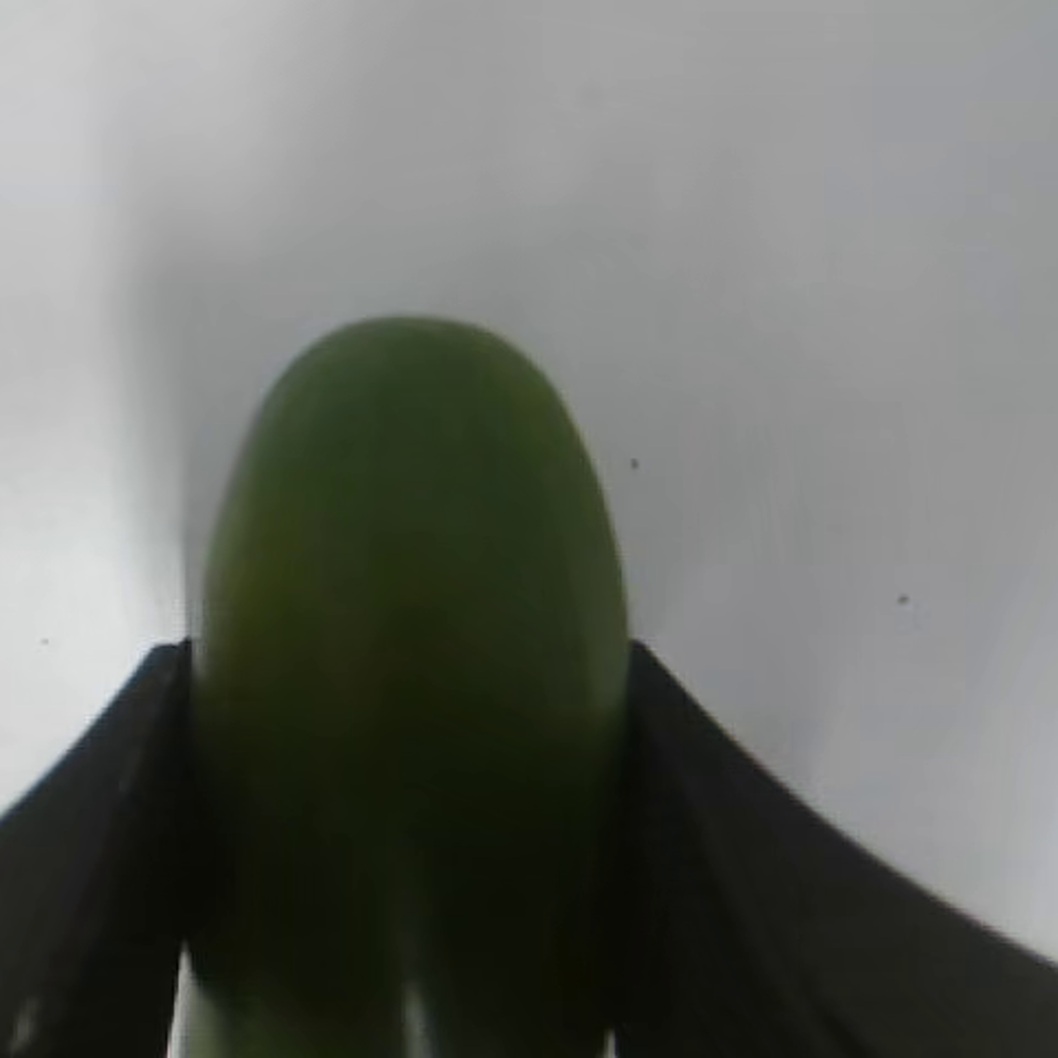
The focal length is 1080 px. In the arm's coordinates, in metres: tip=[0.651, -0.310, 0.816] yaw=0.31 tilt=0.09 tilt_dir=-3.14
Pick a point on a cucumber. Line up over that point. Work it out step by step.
Cucumber: at (402, 660)
Spot straight below the gripper: (395, 716)
Gap right in the picture ≈ 0.002 m
Gap up in the picture ≈ 0.025 m
Picture right, in the arm's axes = (cos(yaw), sin(yaw)) = (cos(0.31), sin(0.31)) = (0.952, 0.305)
Picture up, in the arm's axes = (-sin(yaw), cos(yaw)) = (-0.305, 0.952)
Move = gap right * picture right + gap up * picture up = 0.002 * (0.952, 0.305) + 0.025 * (-0.305, 0.952) = (-0.006, 0.024) m
New position = tip + move = (0.651, -0.310) + (-0.006, 0.024) = (0.645, -0.286) m
Distance to move = sqrt((-0.006)^2 + 0.024^2) = 0.025 m
Lined up to begin with (within 0.02 m)? 0.025 >= 0.02, so no
